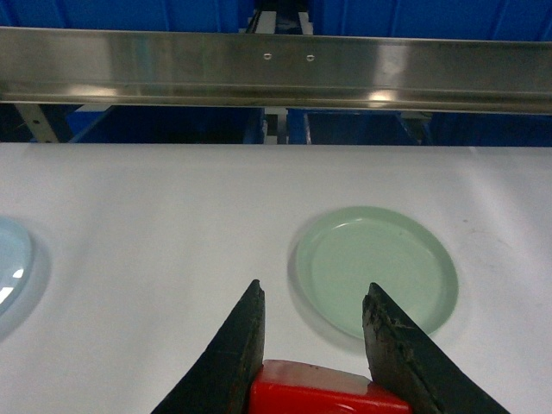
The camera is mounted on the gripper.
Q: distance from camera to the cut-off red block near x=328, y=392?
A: 6.9 centimeters
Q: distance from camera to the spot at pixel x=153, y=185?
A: 50.4 centimeters
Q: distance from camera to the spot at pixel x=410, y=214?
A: 47.6 centimeters
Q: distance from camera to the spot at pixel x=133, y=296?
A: 38.0 centimeters
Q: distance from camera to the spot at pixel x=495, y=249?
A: 43.6 centimeters
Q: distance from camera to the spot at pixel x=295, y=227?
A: 45.4 centimeters
